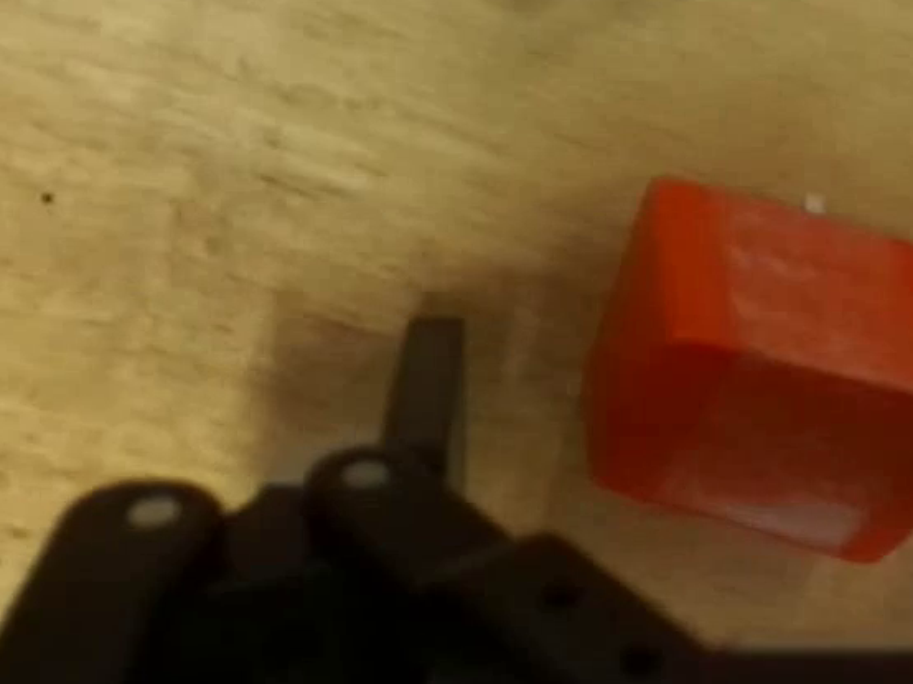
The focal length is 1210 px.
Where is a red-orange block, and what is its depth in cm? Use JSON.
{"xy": [793, 396], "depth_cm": 13.3}
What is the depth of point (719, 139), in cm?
16.0
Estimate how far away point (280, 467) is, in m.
0.167
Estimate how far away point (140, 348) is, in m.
0.162
